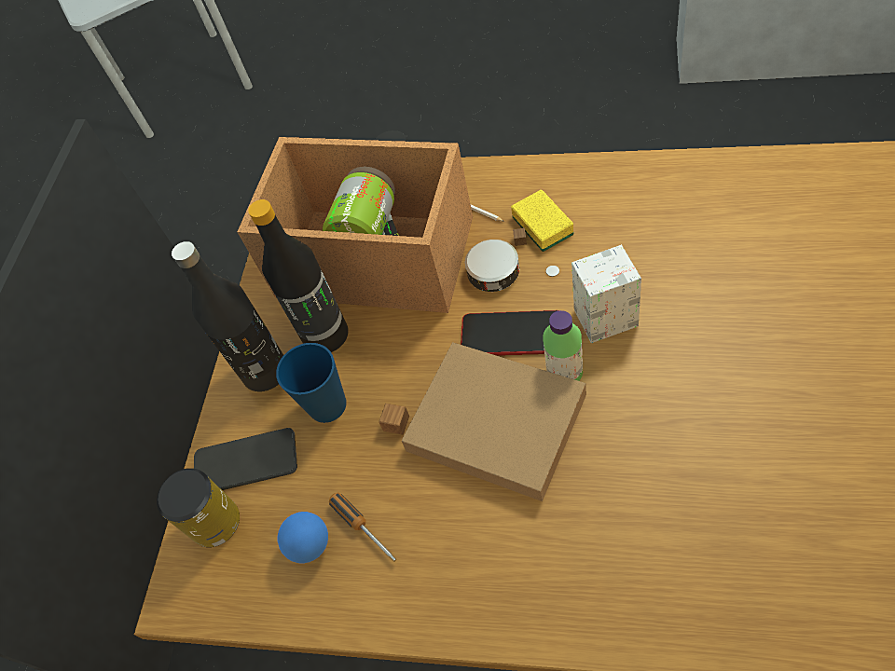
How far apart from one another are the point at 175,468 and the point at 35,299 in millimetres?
582

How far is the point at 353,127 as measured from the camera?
8.770 ft

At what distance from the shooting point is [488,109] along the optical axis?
261.6 centimetres

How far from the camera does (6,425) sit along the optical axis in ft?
4.31

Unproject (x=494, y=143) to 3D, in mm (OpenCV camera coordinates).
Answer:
(146, -598, 2529)

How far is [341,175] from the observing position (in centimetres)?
135.1

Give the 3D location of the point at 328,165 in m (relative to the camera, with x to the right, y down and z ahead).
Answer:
(-0.195, -0.279, 1.336)

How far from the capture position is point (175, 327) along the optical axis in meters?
1.83

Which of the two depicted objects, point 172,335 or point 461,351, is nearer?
point 461,351

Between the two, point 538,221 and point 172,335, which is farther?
point 172,335

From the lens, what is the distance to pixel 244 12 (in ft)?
10.27

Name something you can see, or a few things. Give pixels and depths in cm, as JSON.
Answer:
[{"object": "screwdriver", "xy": [354, 518], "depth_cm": 110.1}, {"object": "bottle", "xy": [563, 347], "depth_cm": 109.8}]

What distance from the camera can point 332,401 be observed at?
3.826ft

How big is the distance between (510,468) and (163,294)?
3.347 feet

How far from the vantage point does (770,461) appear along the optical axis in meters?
1.07

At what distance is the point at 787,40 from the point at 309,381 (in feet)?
6.23

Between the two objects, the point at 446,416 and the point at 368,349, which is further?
the point at 368,349

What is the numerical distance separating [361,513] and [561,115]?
177.7 cm
